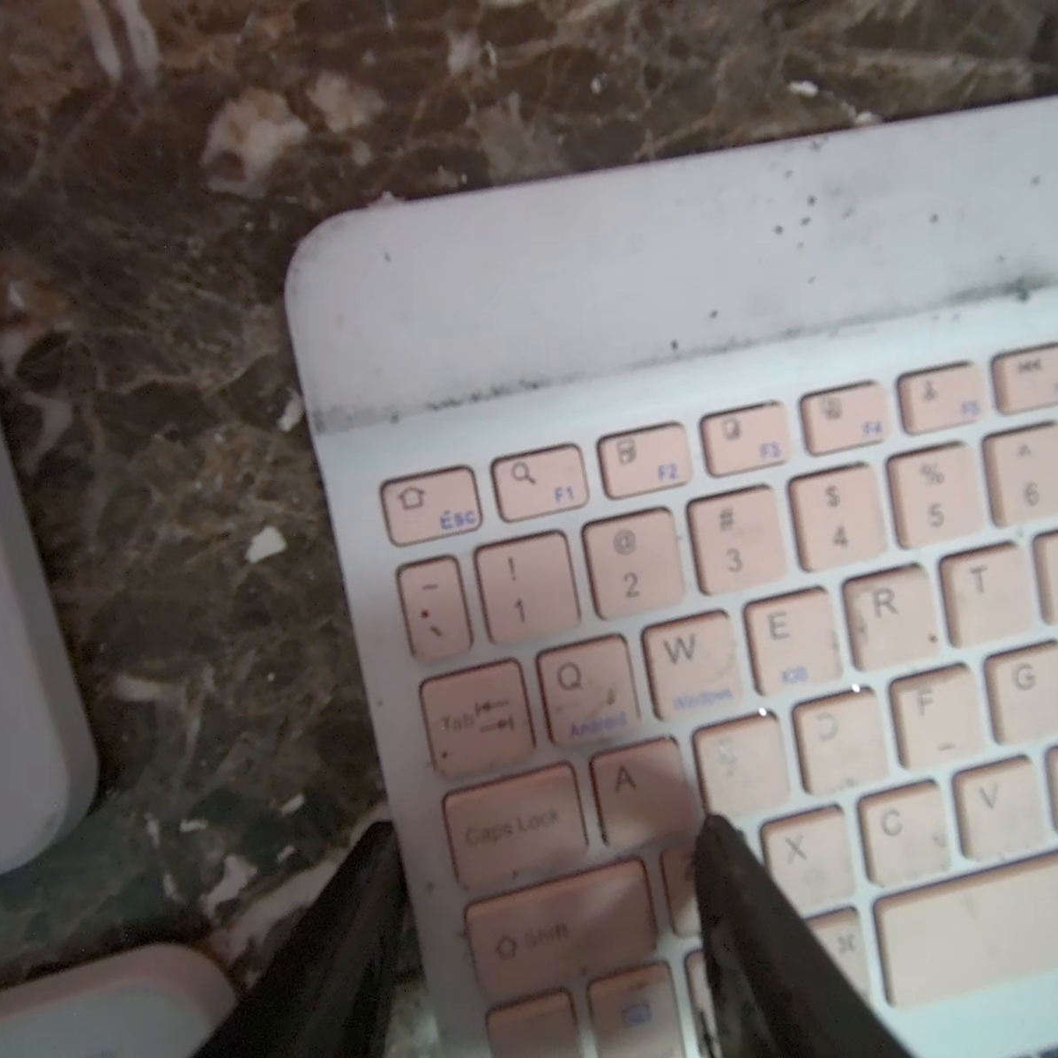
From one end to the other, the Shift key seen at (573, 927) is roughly 2.8cm.
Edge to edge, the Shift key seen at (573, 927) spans 1.4cm.
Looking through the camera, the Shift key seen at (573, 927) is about 9.0cm away.
